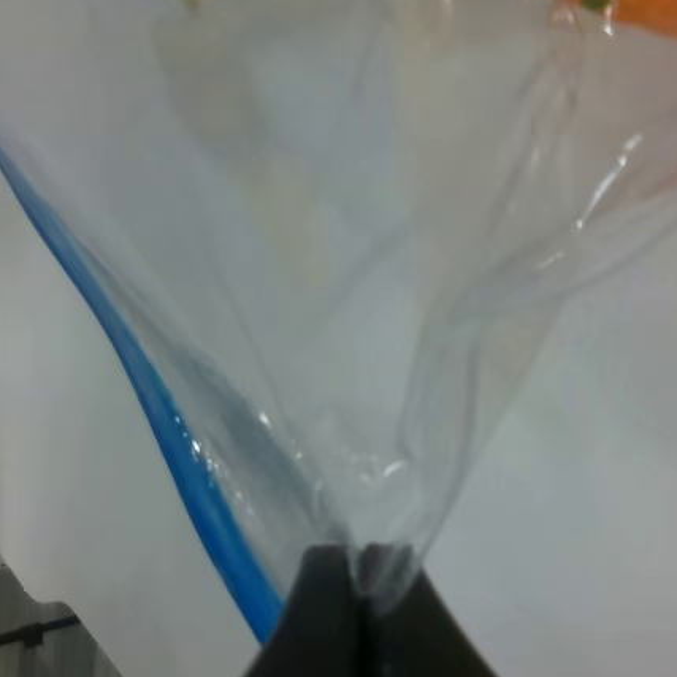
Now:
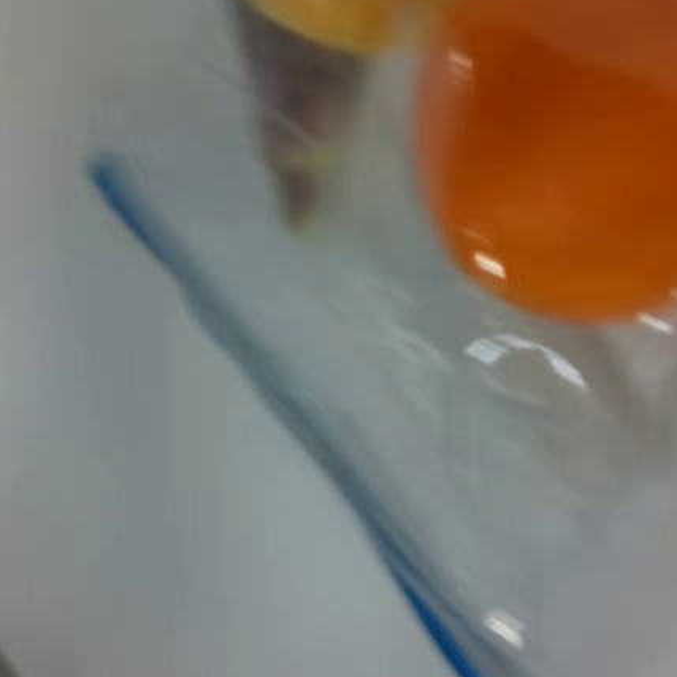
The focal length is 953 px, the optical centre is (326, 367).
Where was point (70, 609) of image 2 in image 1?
[128, 569]
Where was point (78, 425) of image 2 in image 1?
[125, 379]
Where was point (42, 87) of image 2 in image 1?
[70, 33]
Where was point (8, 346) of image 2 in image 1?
[55, 306]
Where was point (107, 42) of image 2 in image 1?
out of view
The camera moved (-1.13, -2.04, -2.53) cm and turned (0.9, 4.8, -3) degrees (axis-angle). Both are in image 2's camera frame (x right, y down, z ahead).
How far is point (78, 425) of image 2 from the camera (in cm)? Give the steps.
Match in image 1: (125, 379)
Lens distortion: small
Corrected for the turn = (125, 379) rotated by (-0.9, -4.8, 3) degrees = (39, 382)
Shift in y = 382 - 425 = -43 px
Pixels from centre = 382 - 367 = 15 px
Depth = (focal length * move down - pixels from centre * move ahead) / shift = (953 * (-2.04) - 15 * (-2.53)) / (-43) = (-1944.12 - (-37.95)) / (-43) = -1906.17 / (-43) = 44.3 cm
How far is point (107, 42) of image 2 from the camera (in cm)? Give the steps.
Match in image 1: out of view, so can't triangulate
Depth by eye ~ 42.3 cm
